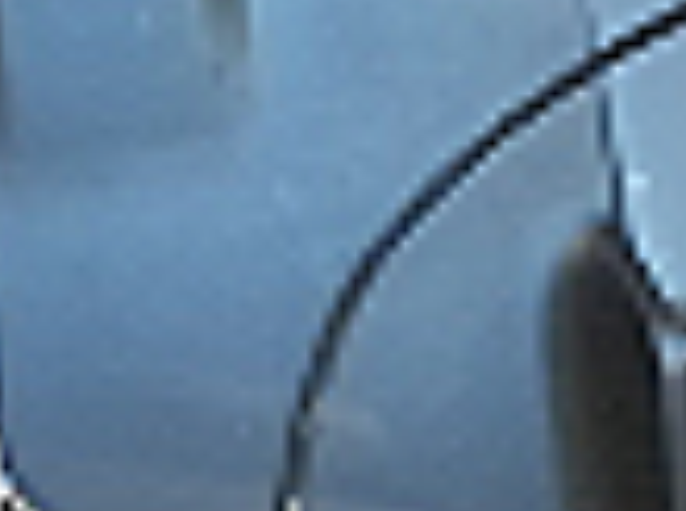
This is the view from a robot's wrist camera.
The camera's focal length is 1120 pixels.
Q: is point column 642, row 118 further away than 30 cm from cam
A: Yes
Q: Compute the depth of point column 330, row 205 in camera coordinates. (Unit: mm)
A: Close to 388 mm.
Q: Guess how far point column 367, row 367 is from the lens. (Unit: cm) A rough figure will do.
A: Roughly 39 cm from the viewpoint.
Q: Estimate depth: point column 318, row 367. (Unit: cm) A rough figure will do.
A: 38 cm, roughly.
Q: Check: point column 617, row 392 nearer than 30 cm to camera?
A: No
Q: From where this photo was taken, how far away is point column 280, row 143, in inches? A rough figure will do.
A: Looks like 15 in.
